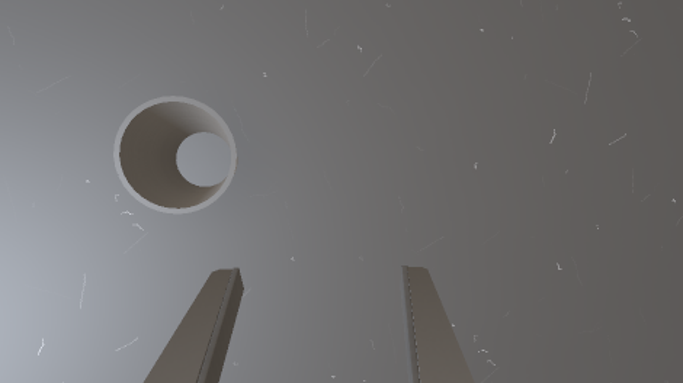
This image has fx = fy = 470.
From this vantage point, how far off is the cup @ (x=175, y=154) in millimetres? No need to be exact.
347 millimetres
What's the as-the-crow-flies distance from the spot at (x=461, y=251) to the cup @ (x=175, y=154) in millimetres? No need to be exact.
232 millimetres
Depth of the spot at (x=116, y=219) from the viewer in millimetres? No need to be exact.
352 millimetres
